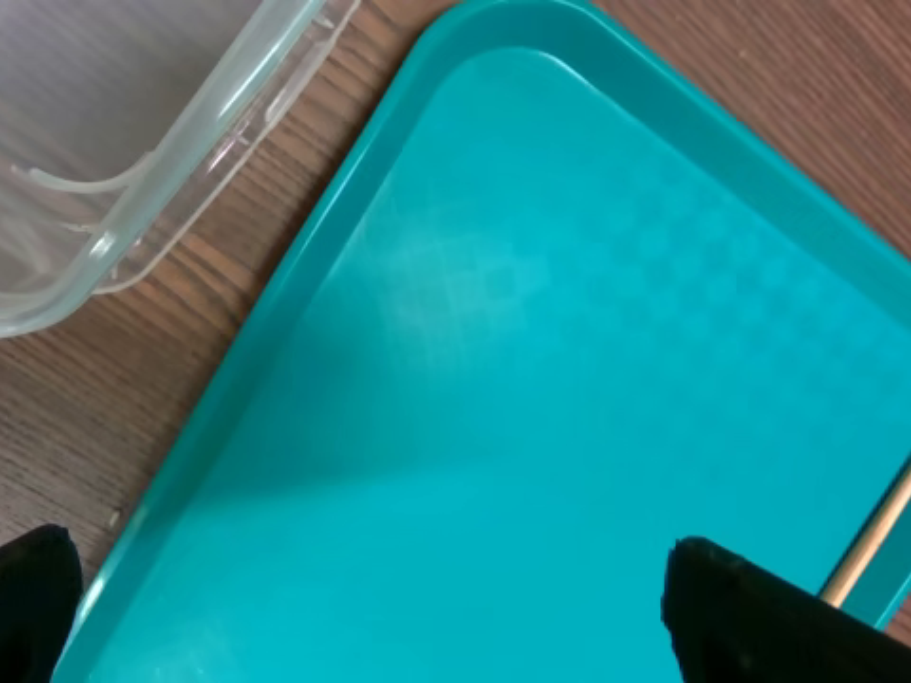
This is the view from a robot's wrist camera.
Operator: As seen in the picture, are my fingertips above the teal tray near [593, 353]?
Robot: Nope.
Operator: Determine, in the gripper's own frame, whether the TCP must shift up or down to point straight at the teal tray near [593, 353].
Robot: To aim directly at the teal tray near [593, 353], the end effector must shift, in its own frame, down.
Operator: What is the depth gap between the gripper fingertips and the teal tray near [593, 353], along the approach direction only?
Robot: Around 14.1 cm forward.
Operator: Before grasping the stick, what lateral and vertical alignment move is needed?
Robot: 20.9 cm to the right and 14.3 cm down, roughly.
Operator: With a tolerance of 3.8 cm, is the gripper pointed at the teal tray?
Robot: nope
